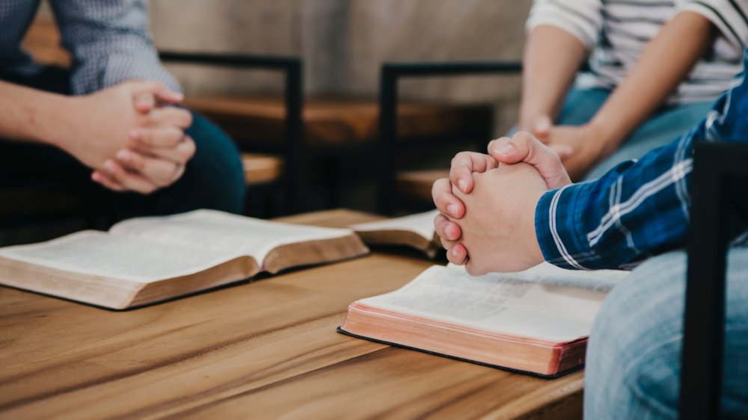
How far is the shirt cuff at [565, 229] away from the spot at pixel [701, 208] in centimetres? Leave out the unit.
21.0
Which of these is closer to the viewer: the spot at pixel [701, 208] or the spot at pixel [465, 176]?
spot at pixel [701, 208]
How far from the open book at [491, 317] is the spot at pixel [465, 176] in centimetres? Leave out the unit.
15.8
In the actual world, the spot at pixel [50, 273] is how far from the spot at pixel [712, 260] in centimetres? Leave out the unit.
75.0
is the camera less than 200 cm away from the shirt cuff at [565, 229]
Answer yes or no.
yes
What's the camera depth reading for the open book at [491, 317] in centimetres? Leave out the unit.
115.9
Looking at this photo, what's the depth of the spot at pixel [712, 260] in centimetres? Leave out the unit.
88.1
